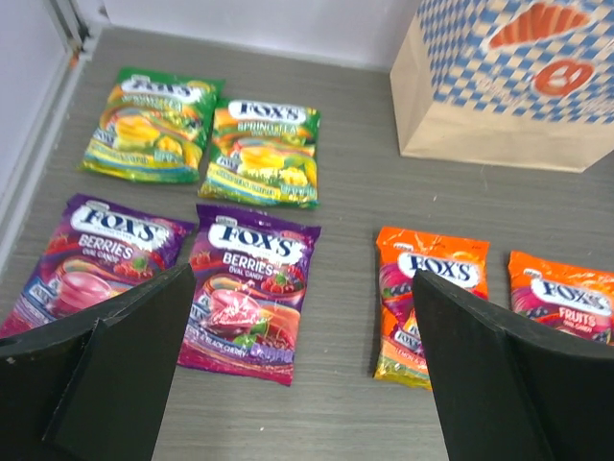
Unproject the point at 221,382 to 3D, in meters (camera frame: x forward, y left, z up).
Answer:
(0.361, 0.083, -0.145)

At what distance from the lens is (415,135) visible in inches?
18.31

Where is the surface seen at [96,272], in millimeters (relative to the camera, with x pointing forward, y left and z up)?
(353, 199, -38)

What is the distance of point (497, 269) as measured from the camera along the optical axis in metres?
0.457

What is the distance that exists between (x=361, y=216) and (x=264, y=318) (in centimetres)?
17.2

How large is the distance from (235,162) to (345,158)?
14.5 cm

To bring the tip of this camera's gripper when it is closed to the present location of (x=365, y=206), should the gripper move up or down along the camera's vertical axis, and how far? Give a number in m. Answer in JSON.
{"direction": "up", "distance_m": 0.049}

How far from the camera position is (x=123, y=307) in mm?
98

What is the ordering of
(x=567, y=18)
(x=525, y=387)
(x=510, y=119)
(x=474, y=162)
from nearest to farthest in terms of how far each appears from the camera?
(x=525, y=387)
(x=567, y=18)
(x=510, y=119)
(x=474, y=162)

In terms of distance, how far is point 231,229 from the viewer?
15.70 inches

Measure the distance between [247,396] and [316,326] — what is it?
96 millimetres

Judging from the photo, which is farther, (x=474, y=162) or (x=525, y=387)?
(x=474, y=162)

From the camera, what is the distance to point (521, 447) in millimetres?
77

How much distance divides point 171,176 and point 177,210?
3.9 cm

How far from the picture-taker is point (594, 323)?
1.375 ft

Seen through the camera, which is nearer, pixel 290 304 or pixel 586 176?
pixel 290 304

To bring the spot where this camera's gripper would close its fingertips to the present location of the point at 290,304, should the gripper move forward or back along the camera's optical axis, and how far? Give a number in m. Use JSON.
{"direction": "forward", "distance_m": 0.240}

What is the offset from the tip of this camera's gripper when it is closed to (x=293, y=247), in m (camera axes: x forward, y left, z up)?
(0.253, 0.013, 0.001)

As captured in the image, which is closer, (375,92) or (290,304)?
(290,304)

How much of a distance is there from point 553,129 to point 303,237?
32.5 cm

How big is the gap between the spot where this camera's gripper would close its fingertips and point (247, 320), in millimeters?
239

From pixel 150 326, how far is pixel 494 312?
0.095 m

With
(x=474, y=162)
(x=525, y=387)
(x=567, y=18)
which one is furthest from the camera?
(x=474, y=162)

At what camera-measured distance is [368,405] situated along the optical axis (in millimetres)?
372

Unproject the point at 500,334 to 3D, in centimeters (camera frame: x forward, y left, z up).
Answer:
(8.3, -4.3, -2.3)

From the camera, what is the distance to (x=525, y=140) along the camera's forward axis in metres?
0.464

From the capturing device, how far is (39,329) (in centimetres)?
8.4
